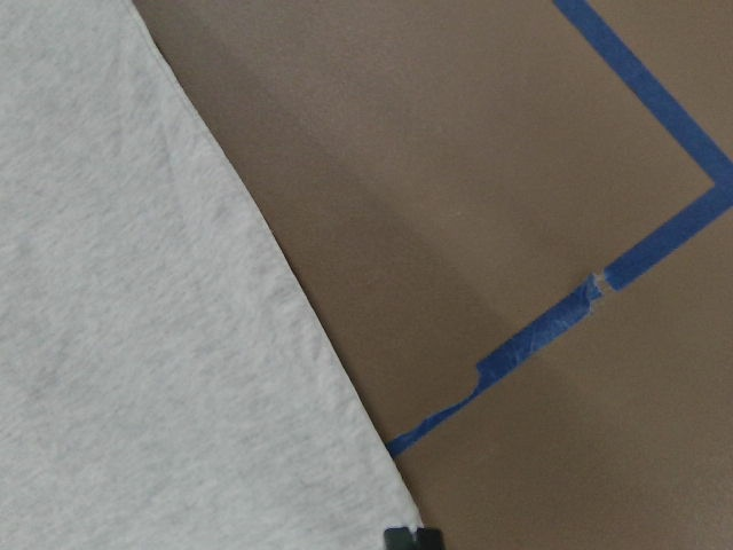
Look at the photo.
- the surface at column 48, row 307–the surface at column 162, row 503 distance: 9.7 cm
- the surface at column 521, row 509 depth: 19.7 cm
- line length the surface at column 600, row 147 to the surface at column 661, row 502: 13.4 cm
